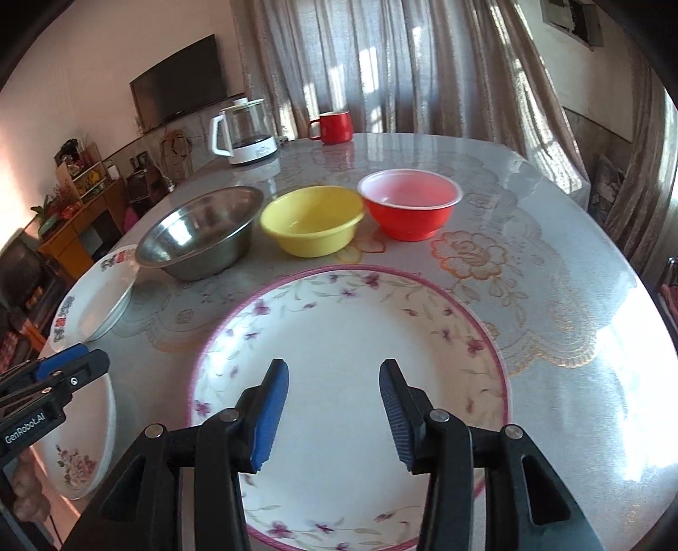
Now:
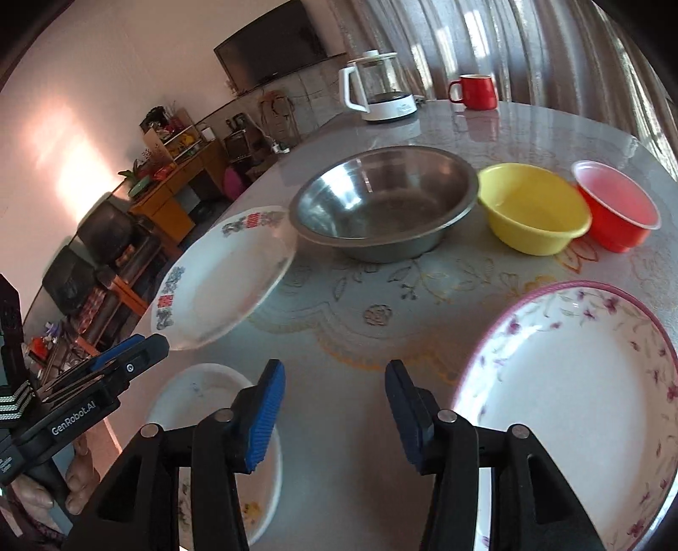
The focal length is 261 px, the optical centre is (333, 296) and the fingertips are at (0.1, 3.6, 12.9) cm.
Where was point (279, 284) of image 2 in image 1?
[129, 303]
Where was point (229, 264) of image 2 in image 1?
[105, 292]
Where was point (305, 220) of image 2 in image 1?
[147, 254]
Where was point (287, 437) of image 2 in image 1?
[124, 407]
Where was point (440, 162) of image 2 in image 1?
[243, 197]
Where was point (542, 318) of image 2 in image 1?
[293, 301]
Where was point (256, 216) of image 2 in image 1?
[123, 253]
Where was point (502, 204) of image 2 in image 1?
[298, 222]
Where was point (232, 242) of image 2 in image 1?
[107, 274]
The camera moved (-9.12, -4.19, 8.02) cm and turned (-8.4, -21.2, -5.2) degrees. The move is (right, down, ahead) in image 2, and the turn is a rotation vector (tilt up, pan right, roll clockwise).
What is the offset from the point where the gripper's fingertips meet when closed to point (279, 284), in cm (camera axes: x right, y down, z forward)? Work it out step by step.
In image 1: (129, 303)
Lens distortion: large, but it mostly cancels out here
With the camera's turn undone = (129, 303) rotated by (8.4, 21.2, 5.2) degrees = (255, 255)
Parallax in y = 255 - 284 = -29 px
Pixels from centre = 255 - 296 = -41 px
Depth = (focal length * move down - pixels from centre * move ahead) / parallax = (261 * (-4.19) - (-41) * 8.02) / (-29) = (-1093.59 - (-328.82)) / (-29) = -764.77 / (-29) = 26.4 cm
Right of the camera = (x - centre x) * depth / focal length = (279 - 333) * 26.4 / 261 = -5.5 cm
Down from the camera = (y - centre y) * depth / focal length = (284 - 296) * 26.4 / 261 = -1.2 cm
From the fingertips = (right, down, depth) - fingertips = (-5.5, -1.2, 26.4) - (0.1, 3.6, 12.9) = (-5.6, -4.8, 13.5) cm
Between the fingers? no
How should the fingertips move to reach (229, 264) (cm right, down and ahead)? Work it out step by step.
In image 1: (105, 292)
Lens distortion: too large to triangulate
Depth by eye ≈ 30.0 cm
Right of the camera ≈ -12.7 cm
Down from the camera ≈ -3.9 cm
From the fingertips = (right, down, depth) - fingertips = (-12.7, -3.9, 30.0) - (0.1, 3.6, 12.9) = (-12.8, -7.5, 17.1) cm
Between the fingers? no
